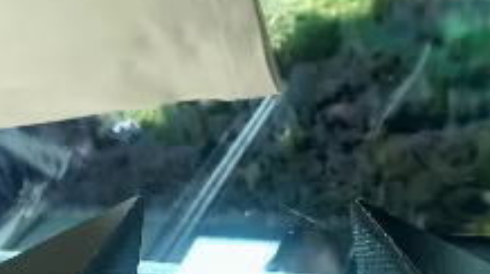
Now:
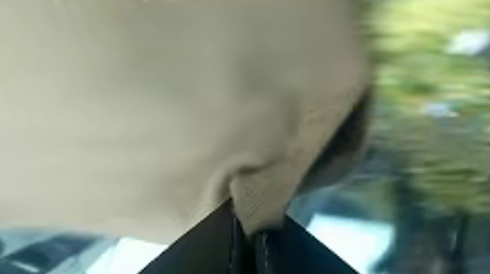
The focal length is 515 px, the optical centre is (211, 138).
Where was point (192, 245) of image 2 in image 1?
on the gripper
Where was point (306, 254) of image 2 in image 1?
on the gripper
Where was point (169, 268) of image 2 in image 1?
on the gripper
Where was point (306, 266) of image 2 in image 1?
on the gripper
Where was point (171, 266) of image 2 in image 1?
on the gripper
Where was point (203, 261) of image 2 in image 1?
on the gripper
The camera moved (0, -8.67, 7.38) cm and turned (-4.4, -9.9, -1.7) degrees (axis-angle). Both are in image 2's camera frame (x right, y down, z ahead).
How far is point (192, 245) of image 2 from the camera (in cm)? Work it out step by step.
In image 1: it moves with the camera, so can't triangulate
Depth by eye: about 12.5 cm
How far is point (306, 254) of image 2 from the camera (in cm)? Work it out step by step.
In image 1: it moves with the camera, so can't triangulate
Depth by eye: about 12.1 cm
